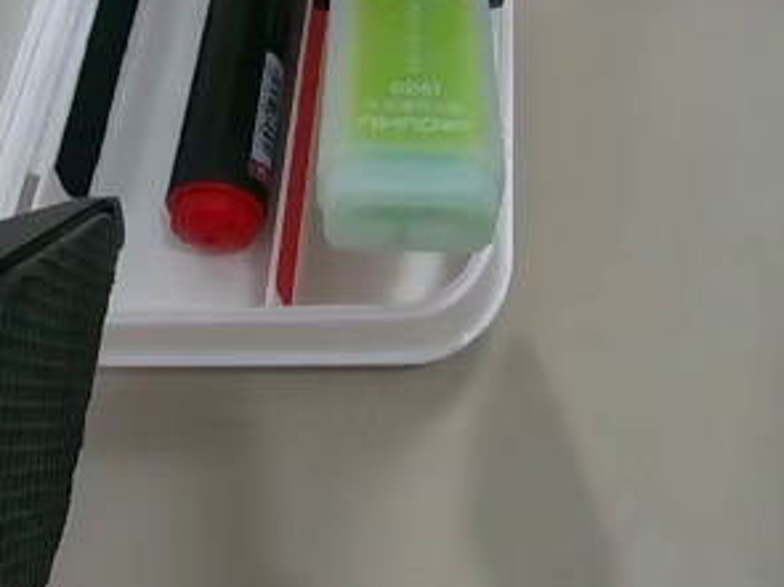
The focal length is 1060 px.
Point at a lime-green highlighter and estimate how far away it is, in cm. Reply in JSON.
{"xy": [413, 131], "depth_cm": 13.8}
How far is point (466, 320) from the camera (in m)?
0.171
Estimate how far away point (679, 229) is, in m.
0.188
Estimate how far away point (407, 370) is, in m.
0.181
